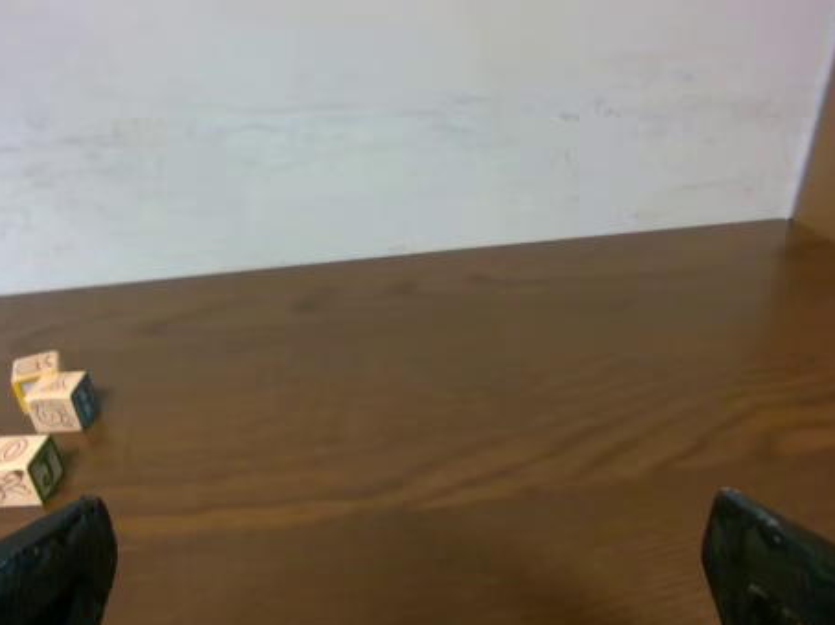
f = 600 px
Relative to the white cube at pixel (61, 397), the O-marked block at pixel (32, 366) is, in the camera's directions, 3.8cm left, 1.8cm up and 3.0cm forward.
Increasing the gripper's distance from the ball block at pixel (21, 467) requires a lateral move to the right.
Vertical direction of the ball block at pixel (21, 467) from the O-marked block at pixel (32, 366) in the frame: down
